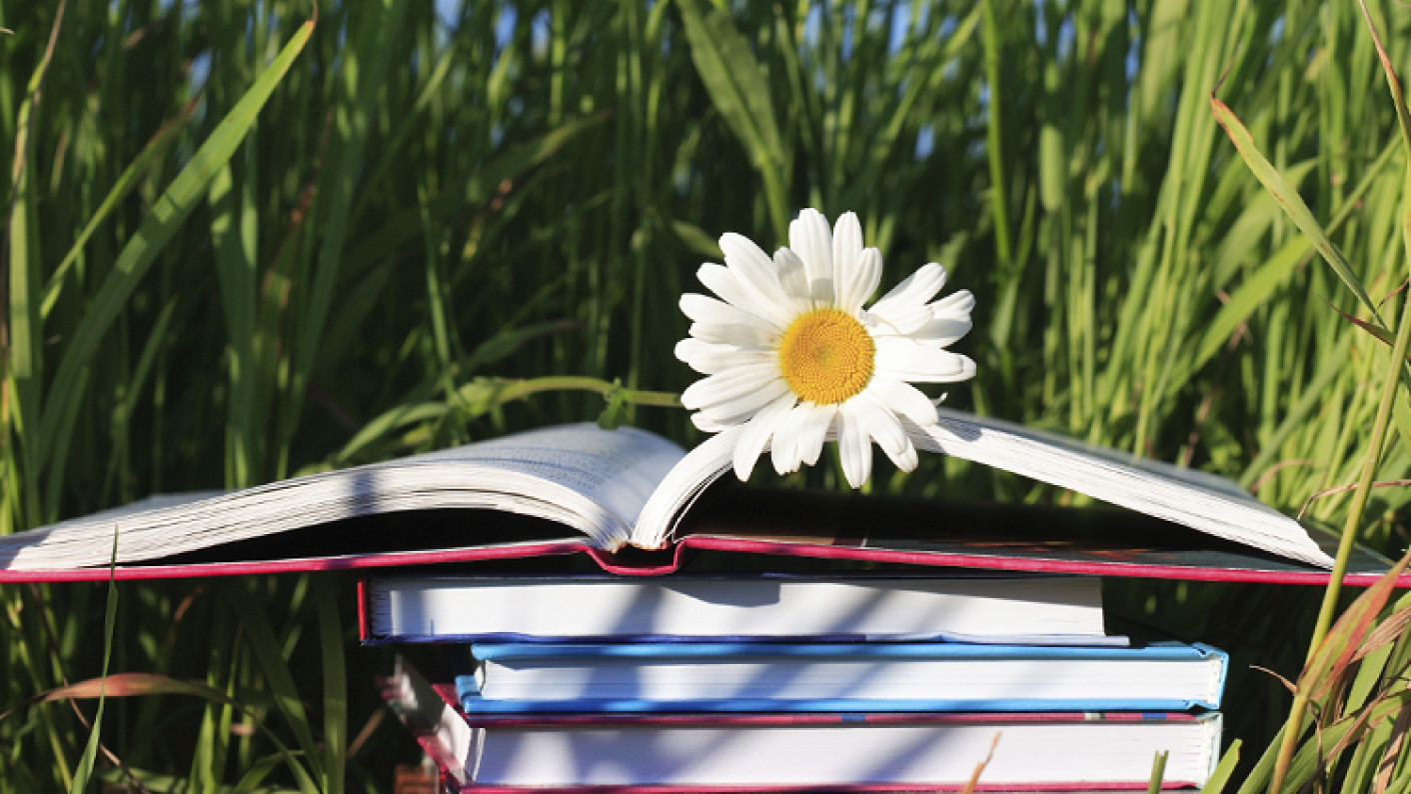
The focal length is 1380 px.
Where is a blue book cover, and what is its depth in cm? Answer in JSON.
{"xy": [834, 677], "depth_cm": 28.2}
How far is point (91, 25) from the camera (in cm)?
35.3
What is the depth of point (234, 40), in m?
0.350
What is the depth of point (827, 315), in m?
0.282
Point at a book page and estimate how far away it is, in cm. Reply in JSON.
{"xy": [1037, 465], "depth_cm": 26.8}
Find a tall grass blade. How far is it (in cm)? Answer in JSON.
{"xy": [154, 242], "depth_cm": 32.6}
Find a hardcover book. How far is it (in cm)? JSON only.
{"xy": [805, 748], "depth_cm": 28.1}
